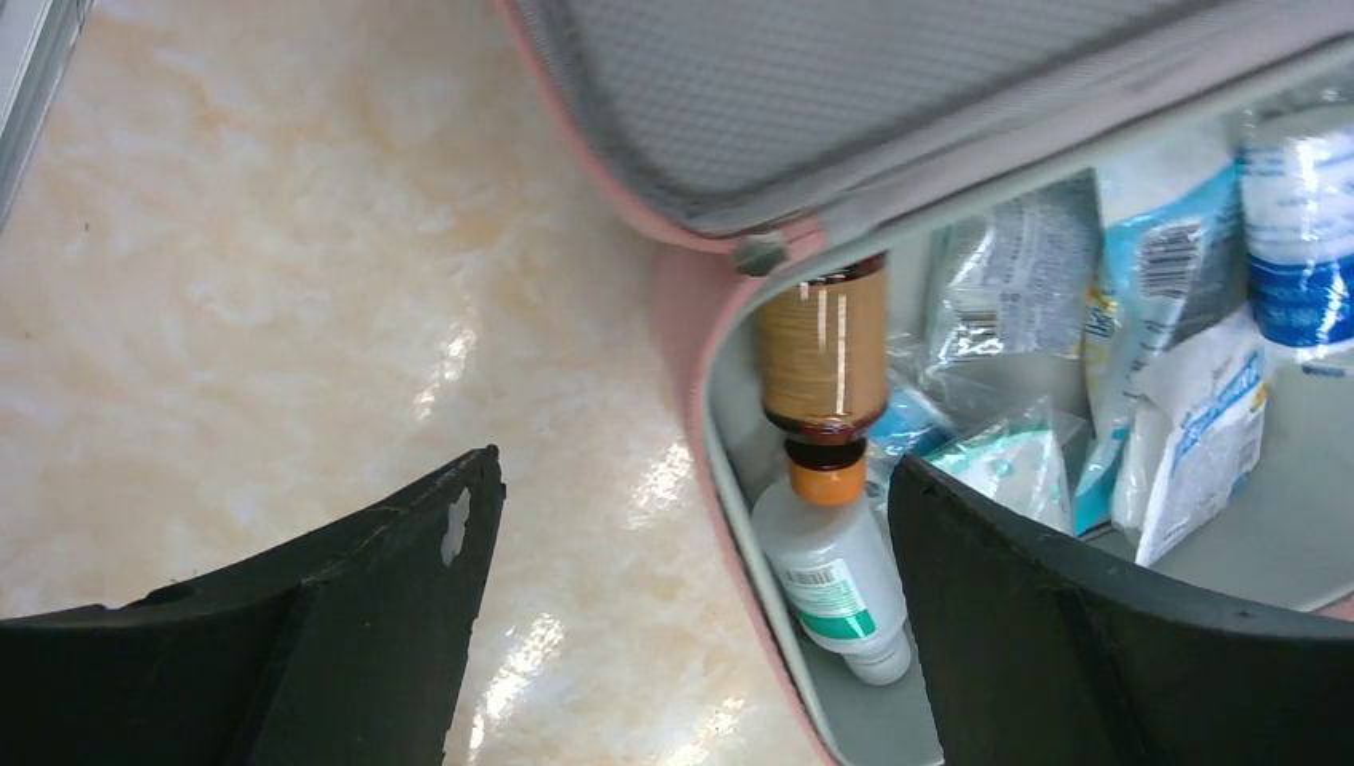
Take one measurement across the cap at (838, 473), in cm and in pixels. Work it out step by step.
Real size ≈ 2.7 cm
Endpoints: (789, 473), (866, 473)
Apparent size = 866 − 789 = 77 px
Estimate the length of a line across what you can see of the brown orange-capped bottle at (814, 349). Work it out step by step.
Real size ≈ 4.1 cm
Endpoints: (758, 351), (885, 348)
Apparent size = √((885 − 758)² + (351 − 348)²) = 127 px
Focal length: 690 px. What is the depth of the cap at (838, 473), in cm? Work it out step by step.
Distance = focal length × real size ÷ apparent size = 690 × 2.7 ÷ 77 = 24.2 cm
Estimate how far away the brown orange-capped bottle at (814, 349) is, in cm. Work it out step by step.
Distance = focal length × real size ÷ apparent size = 690 × 4.1 ÷ 127 = 22.3 cm
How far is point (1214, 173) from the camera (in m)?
0.224
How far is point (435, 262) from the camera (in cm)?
23.0
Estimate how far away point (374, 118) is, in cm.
20.8
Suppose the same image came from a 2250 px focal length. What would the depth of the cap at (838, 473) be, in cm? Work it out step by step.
Distance = focal length × real size ÷ apparent size = 2250 × 2.7 ÷ 77 = 78.9 cm
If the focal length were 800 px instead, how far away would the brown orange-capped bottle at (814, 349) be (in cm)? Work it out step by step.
Distance = focal length × real size ÷ apparent size = 800 × 4.1 ÷ 127 = 25.8 cm
